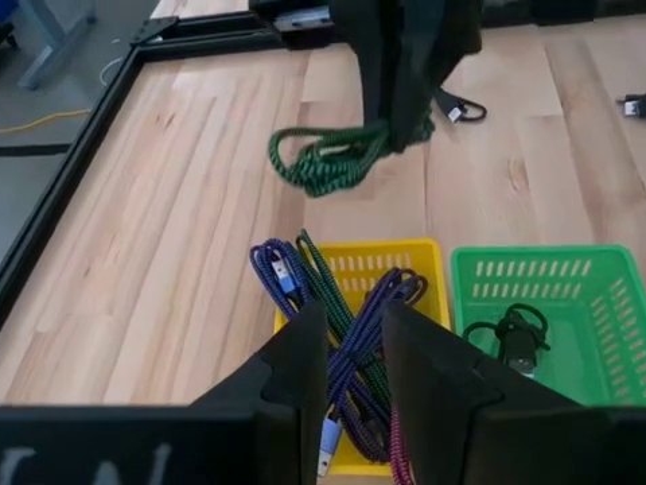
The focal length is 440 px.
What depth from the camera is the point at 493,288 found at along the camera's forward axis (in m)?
0.32

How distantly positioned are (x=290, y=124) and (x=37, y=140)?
2.10 metres

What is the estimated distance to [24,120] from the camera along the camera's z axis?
2184mm

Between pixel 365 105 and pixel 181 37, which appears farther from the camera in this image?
pixel 181 37

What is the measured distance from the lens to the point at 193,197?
0.45 m

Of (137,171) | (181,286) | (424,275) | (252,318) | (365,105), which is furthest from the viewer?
(137,171)

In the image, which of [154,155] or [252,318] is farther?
[154,155]

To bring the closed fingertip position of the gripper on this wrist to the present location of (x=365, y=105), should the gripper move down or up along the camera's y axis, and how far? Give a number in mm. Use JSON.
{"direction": "up", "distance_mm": 91}

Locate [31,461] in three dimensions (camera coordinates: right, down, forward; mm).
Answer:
(-24, 18, 36)

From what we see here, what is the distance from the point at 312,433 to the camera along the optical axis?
7.6cm

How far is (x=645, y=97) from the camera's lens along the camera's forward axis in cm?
41.6

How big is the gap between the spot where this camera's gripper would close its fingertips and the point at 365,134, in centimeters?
10.3

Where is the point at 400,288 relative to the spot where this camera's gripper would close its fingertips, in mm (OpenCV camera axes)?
(44, 11, 186)

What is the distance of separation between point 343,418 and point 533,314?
6.14 inches

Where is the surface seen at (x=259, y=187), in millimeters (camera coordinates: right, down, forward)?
(-66, -56, 446)

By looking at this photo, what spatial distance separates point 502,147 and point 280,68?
0.30 meters

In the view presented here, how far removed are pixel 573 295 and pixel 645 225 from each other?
0.338ft

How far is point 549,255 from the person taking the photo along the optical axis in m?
0.29

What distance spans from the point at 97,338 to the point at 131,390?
63 mm

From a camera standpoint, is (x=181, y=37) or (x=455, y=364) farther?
(x=181, y=37)

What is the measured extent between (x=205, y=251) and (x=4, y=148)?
2.24m

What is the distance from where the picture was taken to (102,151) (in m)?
0.52

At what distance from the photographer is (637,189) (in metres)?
0.38

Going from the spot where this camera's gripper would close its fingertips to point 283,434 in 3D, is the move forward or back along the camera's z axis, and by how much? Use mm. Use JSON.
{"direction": "back", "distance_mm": 62}

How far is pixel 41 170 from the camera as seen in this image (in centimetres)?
193.2

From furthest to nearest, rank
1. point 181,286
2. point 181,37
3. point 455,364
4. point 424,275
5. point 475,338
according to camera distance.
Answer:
point 181,37, point 181,286, point 424,275, point 475,338, point 455,364

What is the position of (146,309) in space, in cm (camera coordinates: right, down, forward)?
(-15.7, 5.9, 38.4)
